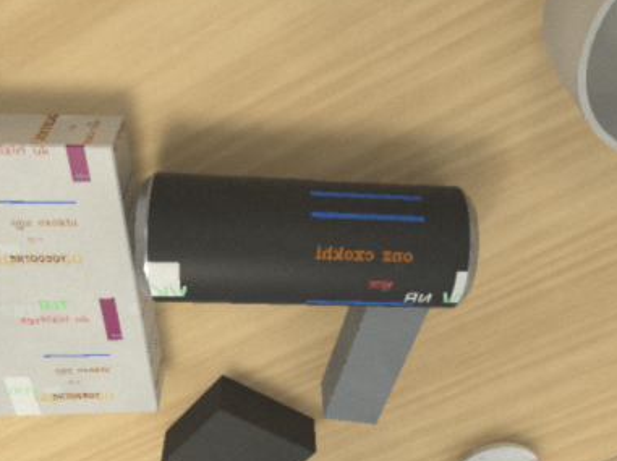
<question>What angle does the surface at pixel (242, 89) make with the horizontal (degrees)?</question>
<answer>0°</answer>
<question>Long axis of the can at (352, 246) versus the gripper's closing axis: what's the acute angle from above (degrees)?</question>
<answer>5°</answer>
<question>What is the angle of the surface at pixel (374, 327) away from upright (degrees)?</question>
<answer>90°</answer>
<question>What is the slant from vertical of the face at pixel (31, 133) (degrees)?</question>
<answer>0°</answer>
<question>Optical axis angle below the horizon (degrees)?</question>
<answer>56°</answer>
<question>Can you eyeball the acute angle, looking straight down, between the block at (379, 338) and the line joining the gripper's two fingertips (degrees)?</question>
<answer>75°</answer>
